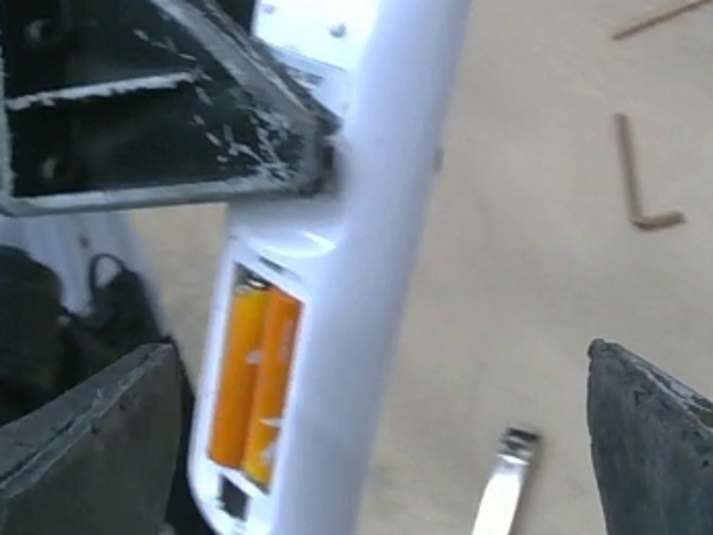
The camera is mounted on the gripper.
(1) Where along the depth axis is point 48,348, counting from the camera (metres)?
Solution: about 0.437 m
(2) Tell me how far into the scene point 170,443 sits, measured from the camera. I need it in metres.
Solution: about 0.141 m
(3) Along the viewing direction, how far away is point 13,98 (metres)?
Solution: about 0.191 m
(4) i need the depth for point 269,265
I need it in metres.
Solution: about 0.177 m
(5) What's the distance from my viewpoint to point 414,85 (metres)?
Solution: about 0.156 m
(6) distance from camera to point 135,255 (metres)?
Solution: about 0.592 m
